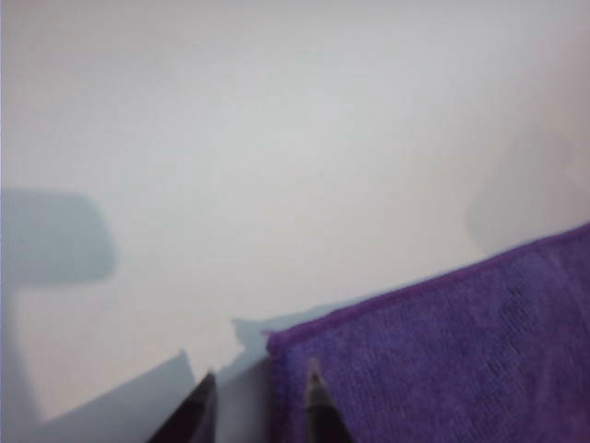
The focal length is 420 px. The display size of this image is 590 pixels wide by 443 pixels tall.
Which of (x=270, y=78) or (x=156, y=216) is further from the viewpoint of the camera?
(x=270, y=78)

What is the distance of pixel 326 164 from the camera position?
15.8 centimetres

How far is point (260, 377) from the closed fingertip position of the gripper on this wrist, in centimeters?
3.2

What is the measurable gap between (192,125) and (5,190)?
56mm

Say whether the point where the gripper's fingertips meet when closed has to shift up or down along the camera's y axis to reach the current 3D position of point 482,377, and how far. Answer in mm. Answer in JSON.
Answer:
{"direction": "down", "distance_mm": 20}

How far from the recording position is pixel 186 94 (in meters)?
0.14

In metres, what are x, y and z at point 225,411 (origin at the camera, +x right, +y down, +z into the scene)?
(-0.022, 0.053, 0.119)

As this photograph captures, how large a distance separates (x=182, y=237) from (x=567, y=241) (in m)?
0.18

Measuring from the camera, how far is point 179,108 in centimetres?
13.8

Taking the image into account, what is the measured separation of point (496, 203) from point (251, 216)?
0.12 metres

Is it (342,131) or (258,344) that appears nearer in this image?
(258,344)

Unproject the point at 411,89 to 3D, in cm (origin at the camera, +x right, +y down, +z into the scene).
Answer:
(4.9, -6.0, 19.0)

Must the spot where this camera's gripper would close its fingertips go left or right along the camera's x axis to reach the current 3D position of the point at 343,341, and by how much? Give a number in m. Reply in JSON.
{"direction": "right", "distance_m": 0.023}

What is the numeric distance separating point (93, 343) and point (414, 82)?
165 millimetres

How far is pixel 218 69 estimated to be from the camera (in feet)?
0.49

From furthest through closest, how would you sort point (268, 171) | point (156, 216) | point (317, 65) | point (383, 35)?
point (383, 35), point (317, 65), point (268, 171), point (156, 216)

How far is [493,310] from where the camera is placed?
0.17 metres

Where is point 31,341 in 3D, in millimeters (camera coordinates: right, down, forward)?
(-67, 29, 104)

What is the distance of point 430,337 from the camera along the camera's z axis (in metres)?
0.15

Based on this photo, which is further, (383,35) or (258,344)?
(383,35)

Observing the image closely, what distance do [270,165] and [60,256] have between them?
70mm

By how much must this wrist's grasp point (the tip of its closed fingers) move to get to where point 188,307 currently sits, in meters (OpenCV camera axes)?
(-0.024, -0.013, 0.027)

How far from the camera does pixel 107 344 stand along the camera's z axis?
0.363ft

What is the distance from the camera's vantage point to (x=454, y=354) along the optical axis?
15.6cm

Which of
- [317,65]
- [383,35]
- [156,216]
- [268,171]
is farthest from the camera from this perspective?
[383,35]

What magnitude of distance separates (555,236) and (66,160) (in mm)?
207

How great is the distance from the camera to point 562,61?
25.8 centimetres
